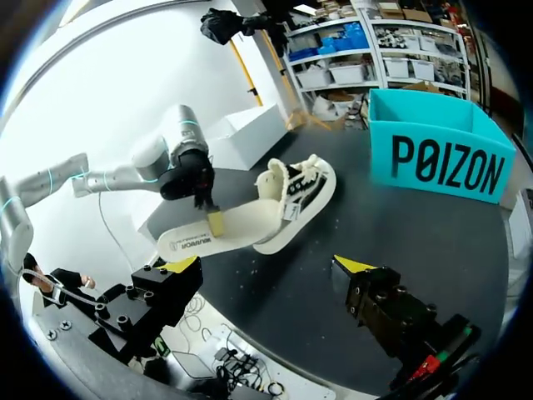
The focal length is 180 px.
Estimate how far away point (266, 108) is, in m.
0.700
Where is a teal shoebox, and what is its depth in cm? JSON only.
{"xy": [413, 153], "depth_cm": 24.4}
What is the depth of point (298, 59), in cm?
177.3
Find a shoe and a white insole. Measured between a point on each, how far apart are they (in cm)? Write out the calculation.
Shoe: at (302, 187), depth: about 33.4 cm
White insole: at (252, 221), depth: about 31.0 cm
Difference in the image plane: about 11.3 cm
Depth difference = 33.4 - 31.0 = 2.4 cm
Straight-line distance = sqrt(difference in the image plane^2 + depth difference^2) = sqrt(11.3^2 + 2.4^2) = 11.6 cm
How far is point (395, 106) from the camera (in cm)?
39.1
